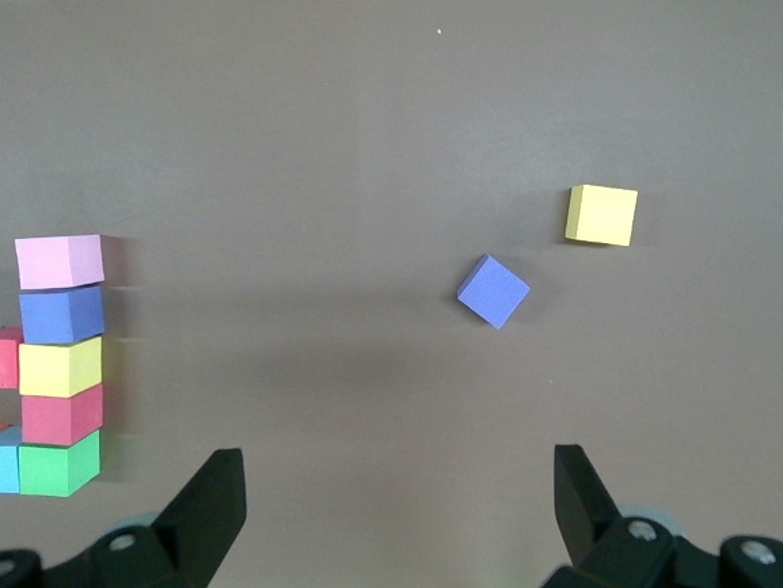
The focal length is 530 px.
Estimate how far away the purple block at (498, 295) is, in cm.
59.6
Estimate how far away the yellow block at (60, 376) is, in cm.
64.2
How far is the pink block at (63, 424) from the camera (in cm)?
64.0
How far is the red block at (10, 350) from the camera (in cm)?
65.4
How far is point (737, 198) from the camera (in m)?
0.633
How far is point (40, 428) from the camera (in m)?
0.627
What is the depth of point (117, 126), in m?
0.651
